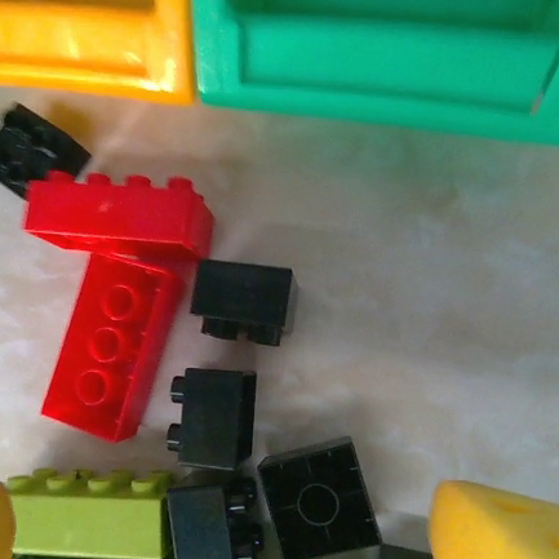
### Would you need to subtract from the lime brick seen at (80, 513)'s x-coordinate to reach the centre's x? Format: JSON
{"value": "no"}

### Which half of the photo, right or left, would you crop off to get rid of the orange-yellow bin seen at (125, 48)? Format: JSON
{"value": "left"}

